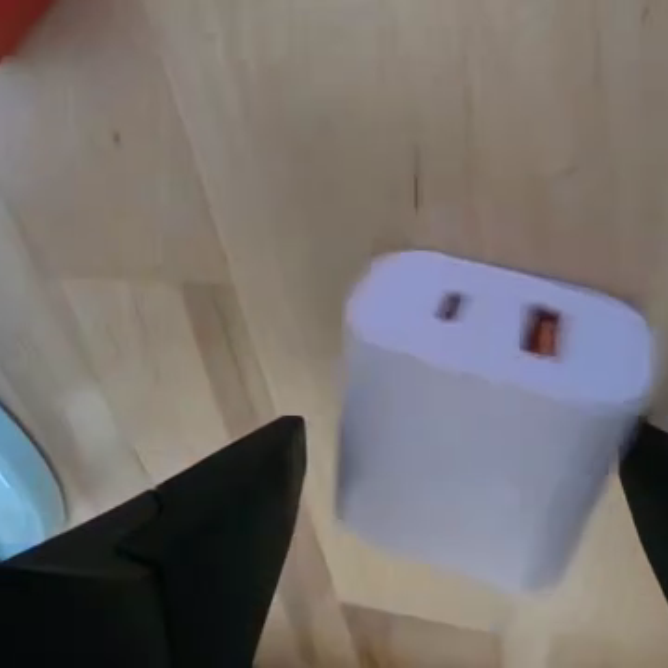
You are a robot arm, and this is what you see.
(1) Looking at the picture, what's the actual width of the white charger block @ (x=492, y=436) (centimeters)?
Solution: 4.1
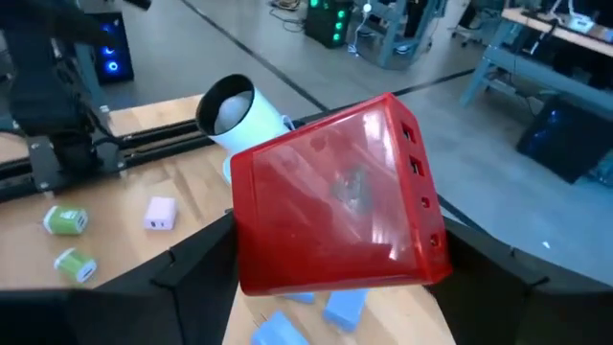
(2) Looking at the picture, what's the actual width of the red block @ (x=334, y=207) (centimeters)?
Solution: 5.7
